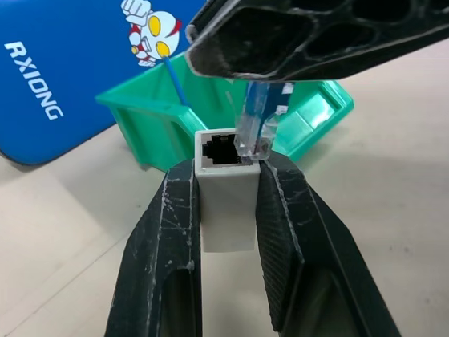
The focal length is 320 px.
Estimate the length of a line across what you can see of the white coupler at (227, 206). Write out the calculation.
Real span: about 3.8 cm
Edges: (227, 129), (227, 251)
Span in pixels = 251 - 129 = 122 px
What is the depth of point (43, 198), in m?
0.308
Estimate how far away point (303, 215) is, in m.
0.064
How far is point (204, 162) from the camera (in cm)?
8.5
